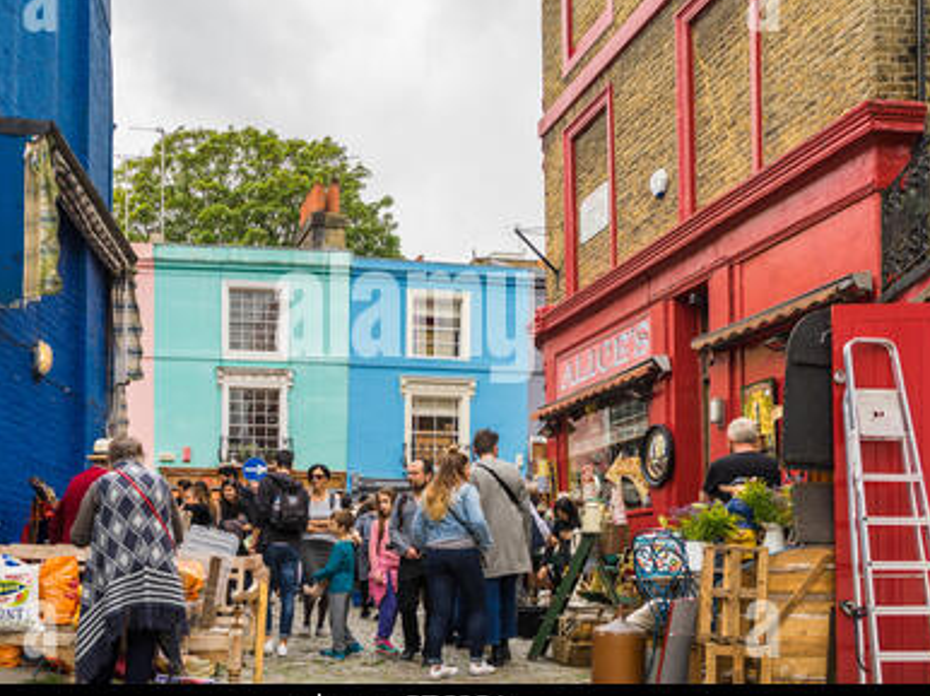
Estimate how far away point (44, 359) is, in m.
14.47
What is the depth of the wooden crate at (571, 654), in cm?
1141.4
